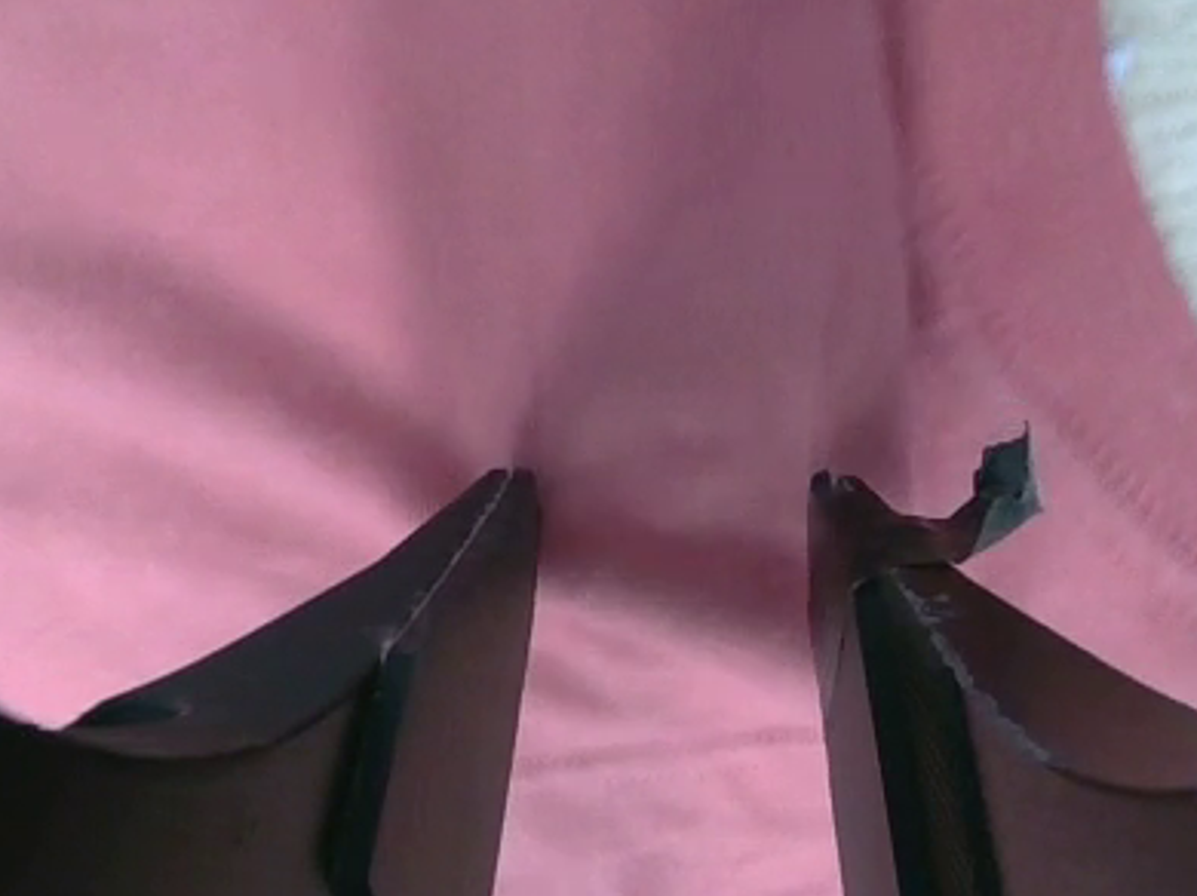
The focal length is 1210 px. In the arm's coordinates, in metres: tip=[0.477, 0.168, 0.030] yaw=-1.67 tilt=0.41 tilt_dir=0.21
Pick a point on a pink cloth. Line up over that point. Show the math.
Pink cloth: at (305, 72)
Spot straight below the gripper: (678, 457)
Error right in the picture ≈ -0.043 m
Error up in the picture ≈ 0.050 m
Picture right, in the arm's axes = (cos(yaw), sin(yaw)) = (cos(-1.67), sin(-1.67)) = (-0.099, -0.995)
Picture up, in the arm's axes = (-sin(yaw), cos(yaw)) = (0.995, -0.099)
Move = error right · picture right + error up · picture up = -0.043 · (-0.099, -0.995) + 0.050 · (0.995, -0.099) = (0.054, 0.038) m
Target = tip + move = (0.477, 0.168) + (0.054, 0.038) = (0.531, 0.206) m
Distance to move = √(0.054² + 0.038²) = 0.066 m
Already lined up (within 0.02 m)? 0.066 ≥ 0.02, so no
